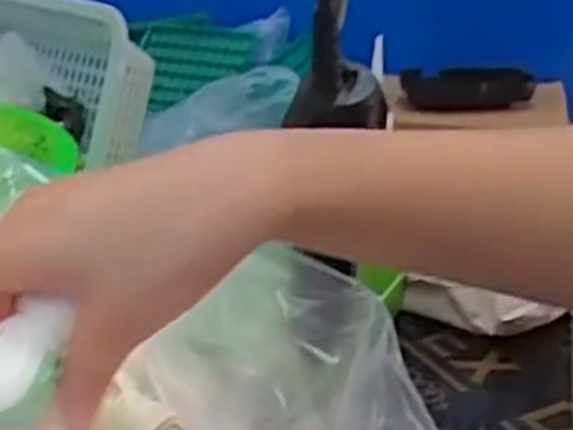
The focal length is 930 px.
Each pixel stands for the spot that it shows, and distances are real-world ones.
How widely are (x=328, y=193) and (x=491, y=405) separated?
0.982 ft

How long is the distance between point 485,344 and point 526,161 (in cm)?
29.2

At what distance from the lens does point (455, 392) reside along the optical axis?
0.588m

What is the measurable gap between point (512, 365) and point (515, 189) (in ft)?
0.923

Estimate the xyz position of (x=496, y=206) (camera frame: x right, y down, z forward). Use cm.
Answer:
(7.5, -0.3, 35.5)

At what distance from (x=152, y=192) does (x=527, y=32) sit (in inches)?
26.41

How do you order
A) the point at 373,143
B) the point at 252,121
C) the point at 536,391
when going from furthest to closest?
the point at 252,121, the point at 536,391, the point at 373,143

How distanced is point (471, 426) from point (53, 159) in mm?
386

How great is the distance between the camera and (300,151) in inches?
12.94

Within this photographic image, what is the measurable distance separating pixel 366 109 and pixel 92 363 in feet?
0.501

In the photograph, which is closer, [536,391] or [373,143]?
[373,143]

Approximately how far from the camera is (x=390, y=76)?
2.789ft

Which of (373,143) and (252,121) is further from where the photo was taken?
(252,121)

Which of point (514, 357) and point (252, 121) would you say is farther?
point (252, 121)

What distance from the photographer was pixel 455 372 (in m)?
0.608

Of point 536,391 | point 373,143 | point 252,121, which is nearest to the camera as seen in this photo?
point 373,143

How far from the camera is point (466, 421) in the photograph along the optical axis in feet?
1.837

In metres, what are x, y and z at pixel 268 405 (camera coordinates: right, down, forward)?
(-0.008, 0.084, 0.408)

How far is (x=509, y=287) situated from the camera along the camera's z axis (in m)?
0.373

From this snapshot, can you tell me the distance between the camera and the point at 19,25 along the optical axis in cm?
82.3

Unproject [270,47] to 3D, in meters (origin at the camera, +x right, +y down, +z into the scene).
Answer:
(-0.016, -0.157, 0.900)

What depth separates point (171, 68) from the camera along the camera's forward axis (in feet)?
2.912

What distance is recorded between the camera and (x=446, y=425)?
1.827ft
